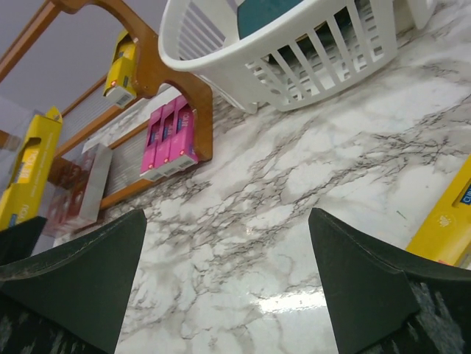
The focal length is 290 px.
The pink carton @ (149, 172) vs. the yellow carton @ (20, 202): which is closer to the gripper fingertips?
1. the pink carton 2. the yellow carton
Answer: 2
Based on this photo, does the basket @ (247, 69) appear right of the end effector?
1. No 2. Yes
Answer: 2
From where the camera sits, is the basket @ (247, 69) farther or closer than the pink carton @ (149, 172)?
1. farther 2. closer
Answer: 2
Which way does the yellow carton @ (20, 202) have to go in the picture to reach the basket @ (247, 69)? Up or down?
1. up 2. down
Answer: 1
